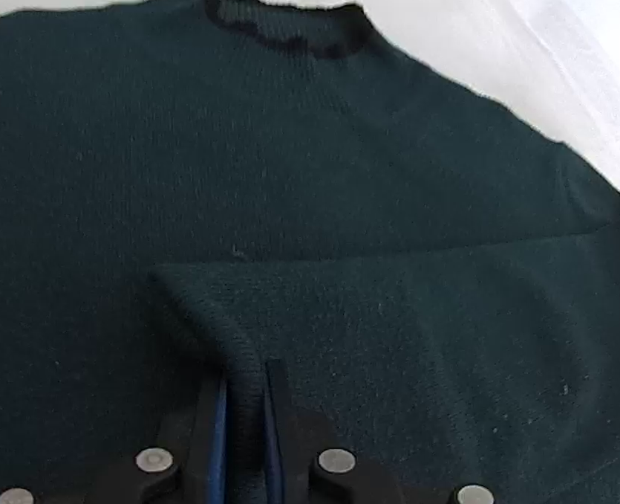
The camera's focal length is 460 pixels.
What's the camera depth reading for pixel (313,139)? Measure in millimeters.
Answer: 198 mm
I'd like to know the distance between pixel (207,37) and pixel (339,414). Measure in millimeters.
Answer: 177 mm
Using depth, how far is pixel (313,139) from pixel (206,456)? Measure in millimeters.
Answer: 151 mm
Camera-to-pixel (207,37) range? Measure in millimeters.
Answer: 200 mm
how much further back is pixel (503,297) compared to pixel (339,414)
Measure in millimeters.
Answer: 58 mm
how far is pixel (485,166) from pixel (513,477) in real life
Measure in millimeters.
Answer: 163 mm
